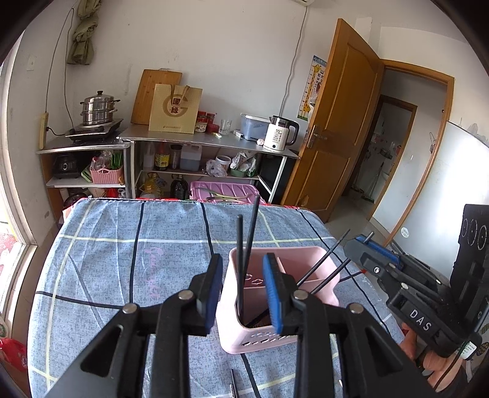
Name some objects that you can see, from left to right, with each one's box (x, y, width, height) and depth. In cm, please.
- pink basket: [90, 167, 33, 18], 89.8 cm
- wooden cutting board: [131, 69, 51, 56], 108.6 cm
- brown paper bag: [149, 84, 53, 49], 101.3 cm
- pink storage box: [190, 181, 69, 23], 133.0 cm
- pink basket: [216, 246, 124, 108], 19.5 cm
- clear drinking glass: [219, 119, 13, 16], 133.3 cm
- blue plastic container: [241, 114, 29, 27], 130.4 cm
- white electric kettle: [263, 116, 37, 36], 114.8 cm
- wooden door: [281, 19, 103, 203], 126.1 cm

